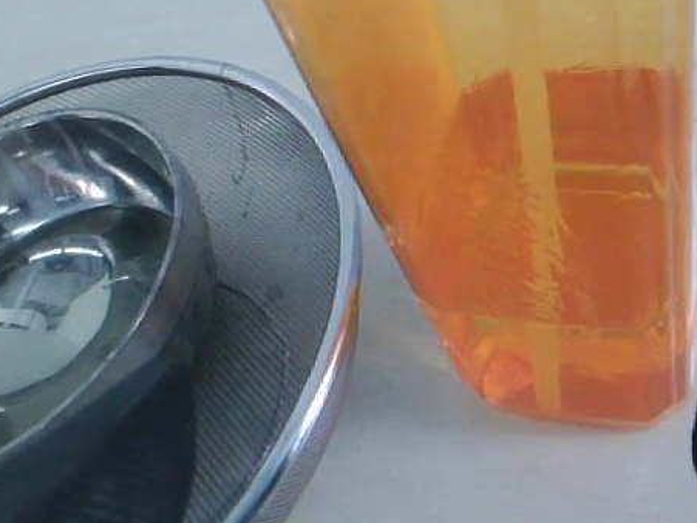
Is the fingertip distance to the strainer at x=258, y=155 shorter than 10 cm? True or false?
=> False.
